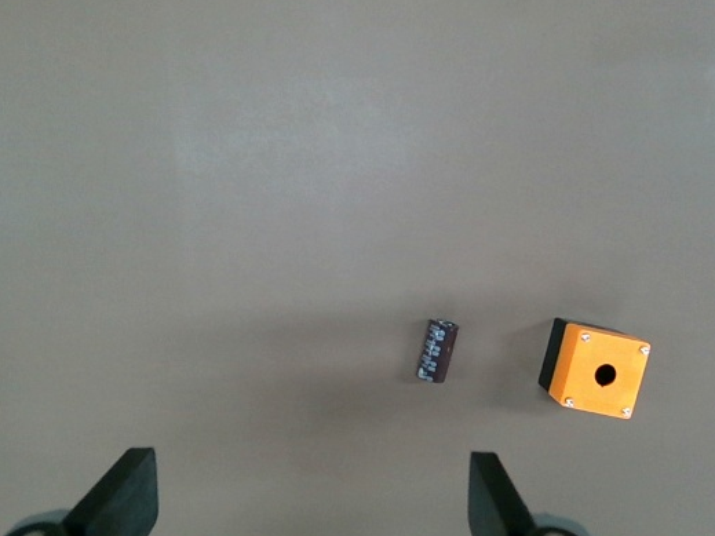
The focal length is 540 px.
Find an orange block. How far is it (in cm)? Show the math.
Pixel: (593, 365)
Endpoints: (583, 409), (603, 328)
Size in pixels = √((603 − 583)² + (409 − 328)²) = 83 px
True size ≈ 8.1 cm
Distance from the camera = focal length × true size ÷ size in pixels = 540 × 8.1 ÷ 83 = 52.7 cm
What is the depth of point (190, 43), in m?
0.53
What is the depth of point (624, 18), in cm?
52.8
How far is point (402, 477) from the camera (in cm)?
58.2
